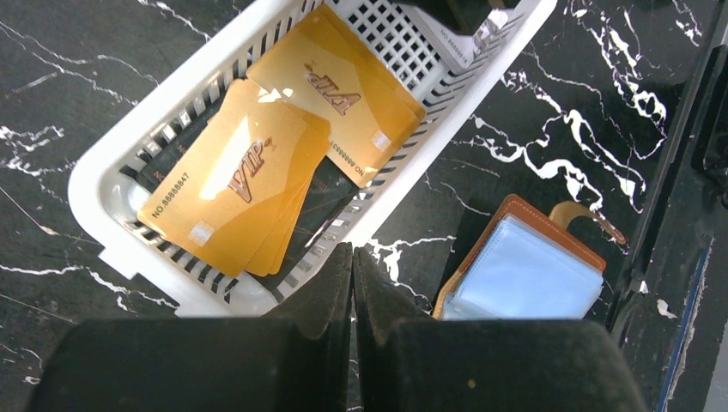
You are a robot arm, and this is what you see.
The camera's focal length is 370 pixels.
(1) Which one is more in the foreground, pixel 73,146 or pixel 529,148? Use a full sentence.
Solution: Of pixel 529,148 and pixel 73,146, the one nearer the lens is pixel 73,146.
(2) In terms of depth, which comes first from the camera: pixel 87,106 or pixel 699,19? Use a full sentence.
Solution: From the camera's viewpoint, the closer of pixel 87,106 and pixel 699,19 is pixel 87,106.
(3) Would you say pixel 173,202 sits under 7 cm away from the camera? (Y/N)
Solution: N
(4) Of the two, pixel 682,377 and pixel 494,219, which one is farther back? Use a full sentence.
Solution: Measured from the camera, the farther of pixel 682,377 and pixel 494,219 is pixel 682,377.
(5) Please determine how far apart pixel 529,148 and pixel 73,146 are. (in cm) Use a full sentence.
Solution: The Euclidean distance from pixel 529,148 to pixel 73,146 measures 27.3 cm.
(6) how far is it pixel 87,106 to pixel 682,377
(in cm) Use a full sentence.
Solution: From pixel 87,106 to pixel 682,377 it is 48.0 cm.
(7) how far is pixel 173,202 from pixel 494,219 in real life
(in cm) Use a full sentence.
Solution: A straight line from pixel 494,219 to pixel 173,202 would be 17.8 cm long.
